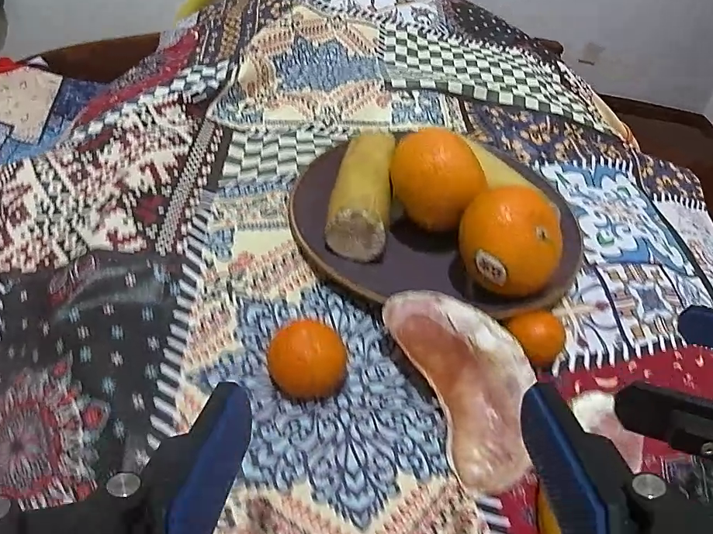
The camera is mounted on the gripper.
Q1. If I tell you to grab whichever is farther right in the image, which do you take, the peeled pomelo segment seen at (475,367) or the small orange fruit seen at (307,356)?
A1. The peeled pomelo segment

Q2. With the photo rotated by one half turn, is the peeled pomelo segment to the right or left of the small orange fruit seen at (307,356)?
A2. Left

